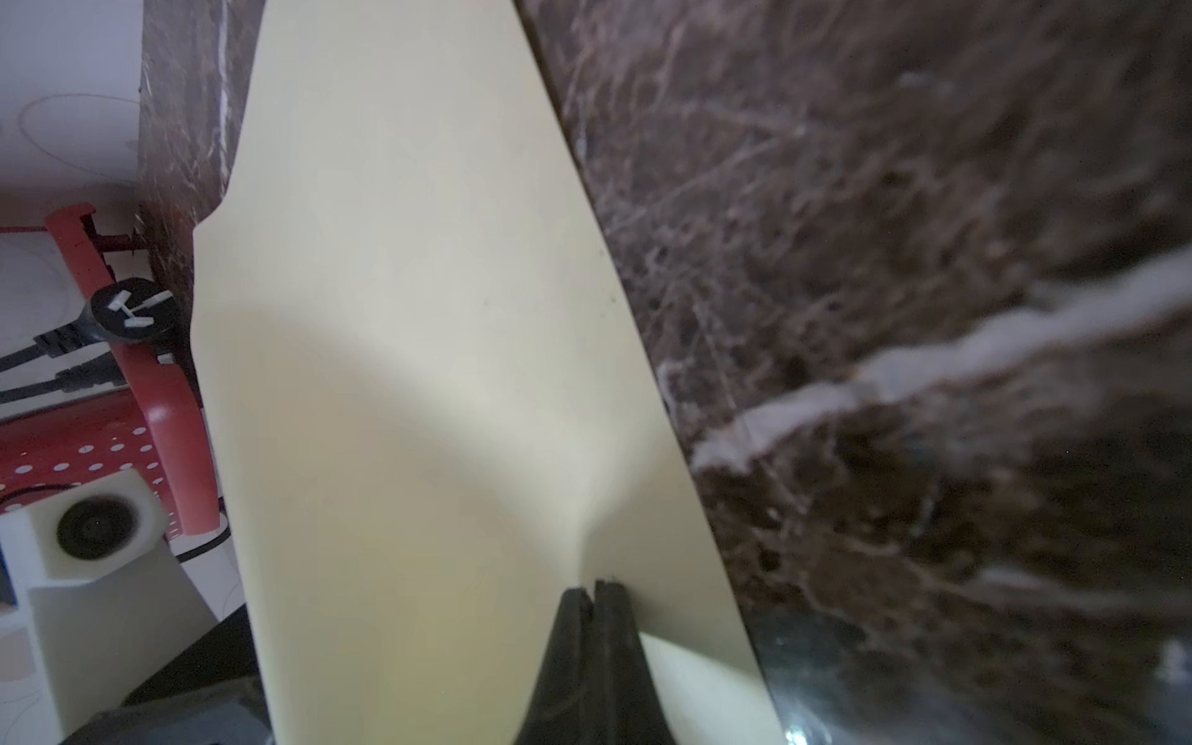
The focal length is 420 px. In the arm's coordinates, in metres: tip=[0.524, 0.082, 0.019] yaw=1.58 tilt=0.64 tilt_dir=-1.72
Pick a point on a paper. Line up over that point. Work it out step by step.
Paper: pixel (357, 223)
Where the gripper would land: (603, 599)
Offset right in the picture ~ -0.076 m
Offset up in the picture ~ 0.075 m
Picture right, in the arm's axes = (cos(yaw), sin(yaw)) = (cos(1.58), sin(1.58)) = (-0.009, 1.000)
Picture up, in the arm's axes = (-sin(yaw), cos(yaw)) = (-1.000, -0.009)
Move = offset right * picture right + offset up * picture up = -0.076 * (-0.009, 1.000) + 0.075 * (-1.000, -0.009) = (-0.074, -0.077) m
New position = tip + move = (0.524, 0.082) + (-0.074, -0.077) = (0.450, 0.005) m
Length of the move = sqrt((-0.074)**2 + (-0.077)**2) = 0.107 m
Lined up before the move (within 0.02 m)? 0.107 >= 0.02, so no
